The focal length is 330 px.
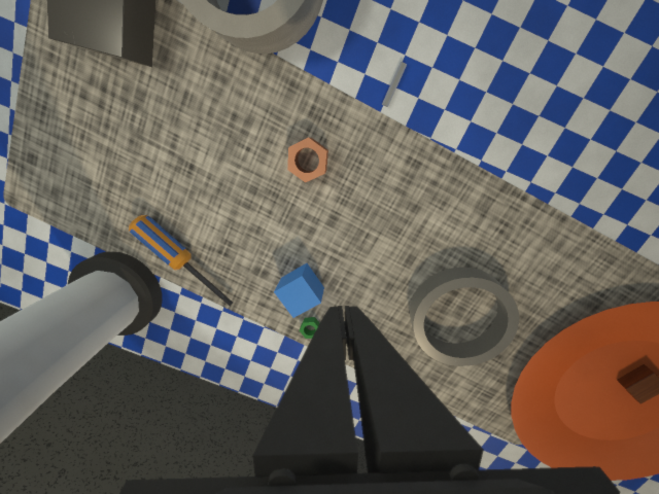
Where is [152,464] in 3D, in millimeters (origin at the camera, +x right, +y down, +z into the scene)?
(-265, 327, 493)

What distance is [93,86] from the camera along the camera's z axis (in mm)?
287

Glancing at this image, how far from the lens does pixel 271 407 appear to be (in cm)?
66.6

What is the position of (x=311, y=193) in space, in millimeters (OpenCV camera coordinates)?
(-17, -49, 302)

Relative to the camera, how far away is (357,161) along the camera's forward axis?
11.40 inches

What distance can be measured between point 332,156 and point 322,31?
96 millimetres

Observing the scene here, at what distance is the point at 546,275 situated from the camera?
310 millimetres

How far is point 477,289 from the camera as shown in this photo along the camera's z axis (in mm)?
321

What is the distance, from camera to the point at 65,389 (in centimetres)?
54.1

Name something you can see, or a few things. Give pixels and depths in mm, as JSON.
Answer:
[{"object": "nut", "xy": [297, 166], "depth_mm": 281}, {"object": "plate", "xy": [589, 397], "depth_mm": 346}, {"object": "screwdriver", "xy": [168, 249], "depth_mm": 308}, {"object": "block", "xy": [300, 290], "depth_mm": 300}]

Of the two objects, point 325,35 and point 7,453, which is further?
point 7,453

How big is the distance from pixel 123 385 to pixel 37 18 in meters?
0.551

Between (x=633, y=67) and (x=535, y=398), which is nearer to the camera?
(x=633, y=67)

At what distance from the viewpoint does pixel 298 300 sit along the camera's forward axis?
30.4cm

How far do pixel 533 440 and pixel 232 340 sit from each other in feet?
1.144

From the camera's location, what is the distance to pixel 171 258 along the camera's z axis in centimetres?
31.1

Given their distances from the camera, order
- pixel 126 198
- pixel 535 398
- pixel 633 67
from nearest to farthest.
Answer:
pixel 633 67
pixel 126 198
pixel 535 398

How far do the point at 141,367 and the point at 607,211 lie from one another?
0.742 meters
